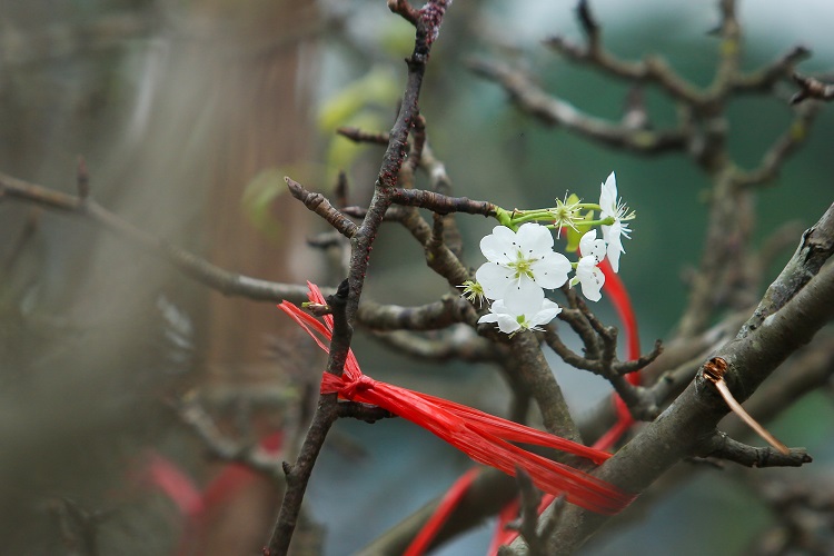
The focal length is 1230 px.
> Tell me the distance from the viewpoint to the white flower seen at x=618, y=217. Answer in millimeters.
roughly 447 mm
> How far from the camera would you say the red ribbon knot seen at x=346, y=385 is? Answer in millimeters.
roughly 425 mm
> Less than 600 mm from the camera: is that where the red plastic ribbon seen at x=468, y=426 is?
yes
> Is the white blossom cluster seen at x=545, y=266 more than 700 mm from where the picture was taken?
no
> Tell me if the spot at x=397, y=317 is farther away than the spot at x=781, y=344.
yes
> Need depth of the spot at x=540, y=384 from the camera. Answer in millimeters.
roughly 482 mm
